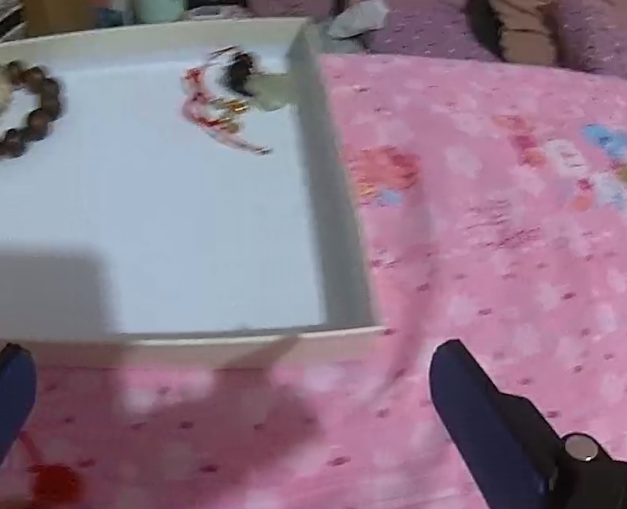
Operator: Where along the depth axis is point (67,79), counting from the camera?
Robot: 0.314 metres.
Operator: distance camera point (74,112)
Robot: 0.295 metres.
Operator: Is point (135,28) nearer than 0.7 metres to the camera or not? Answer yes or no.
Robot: Yes.
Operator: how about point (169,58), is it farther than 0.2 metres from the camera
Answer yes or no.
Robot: Yes.
